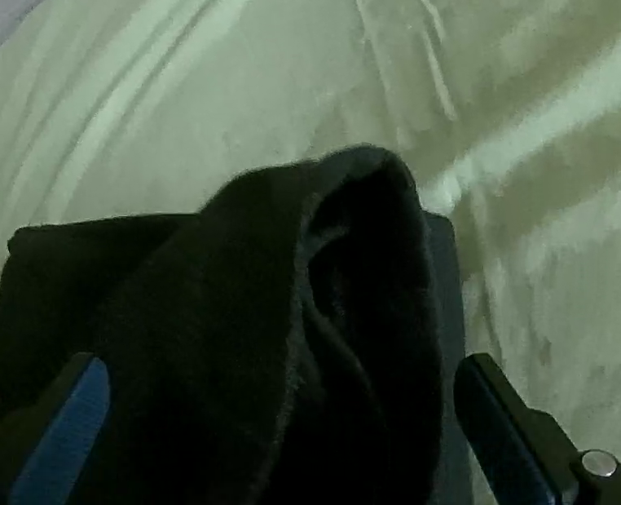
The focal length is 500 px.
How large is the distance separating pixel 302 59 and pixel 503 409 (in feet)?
0.76

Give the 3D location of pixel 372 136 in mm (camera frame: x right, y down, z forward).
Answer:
(29, -54, 230)

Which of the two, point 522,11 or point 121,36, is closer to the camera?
point 522,11

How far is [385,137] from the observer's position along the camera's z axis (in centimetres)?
22.6

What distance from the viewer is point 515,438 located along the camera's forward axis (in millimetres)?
85

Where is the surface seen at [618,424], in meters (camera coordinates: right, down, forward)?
(0.103, 0.058, 0.139)

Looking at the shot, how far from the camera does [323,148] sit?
9.56 inches

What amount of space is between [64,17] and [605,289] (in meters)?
0.47

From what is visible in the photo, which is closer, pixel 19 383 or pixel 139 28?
pixel 19 383

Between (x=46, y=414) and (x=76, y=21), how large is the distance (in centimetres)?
41.7

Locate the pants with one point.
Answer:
(253, 378)

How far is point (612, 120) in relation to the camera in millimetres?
163

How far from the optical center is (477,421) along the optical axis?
103mm

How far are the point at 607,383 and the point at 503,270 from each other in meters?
0.06

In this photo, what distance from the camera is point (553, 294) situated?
165mm

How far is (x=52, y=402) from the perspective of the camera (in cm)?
8.7

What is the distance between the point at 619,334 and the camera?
148 mm

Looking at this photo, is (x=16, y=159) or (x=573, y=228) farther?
(x=16, y=159)
